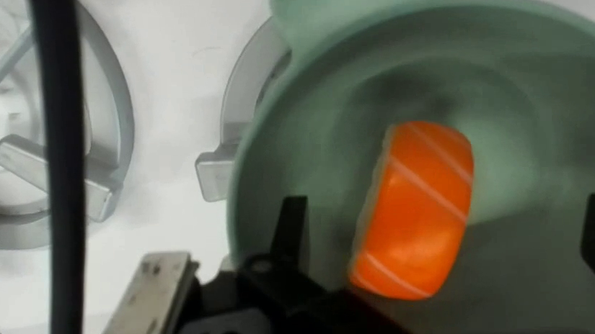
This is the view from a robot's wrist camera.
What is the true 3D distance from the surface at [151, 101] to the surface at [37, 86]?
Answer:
4.3 cm.
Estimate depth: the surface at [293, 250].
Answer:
12.6 cm.
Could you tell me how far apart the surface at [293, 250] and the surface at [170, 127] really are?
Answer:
11.6 cm.
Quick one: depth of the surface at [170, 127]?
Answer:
22.4 cm.
